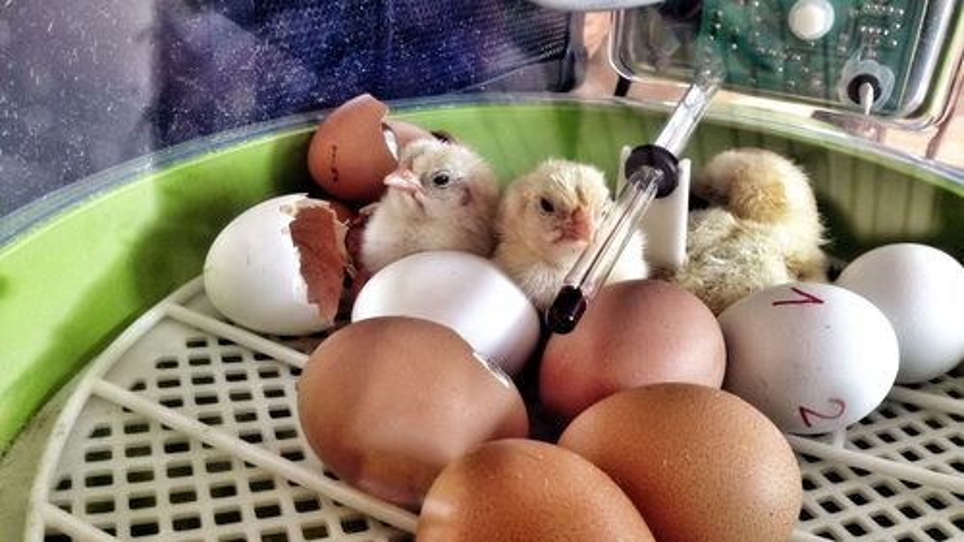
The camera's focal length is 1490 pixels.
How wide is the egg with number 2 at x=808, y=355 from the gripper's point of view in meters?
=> 0.042
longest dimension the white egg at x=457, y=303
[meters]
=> 0.049
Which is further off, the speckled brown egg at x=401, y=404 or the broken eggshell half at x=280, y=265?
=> broken eggshell half
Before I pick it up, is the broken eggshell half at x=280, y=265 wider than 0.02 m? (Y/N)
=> Y
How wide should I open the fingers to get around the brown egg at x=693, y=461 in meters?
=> 0.038
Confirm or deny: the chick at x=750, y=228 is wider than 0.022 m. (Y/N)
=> Y
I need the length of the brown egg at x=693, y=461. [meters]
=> 0.056
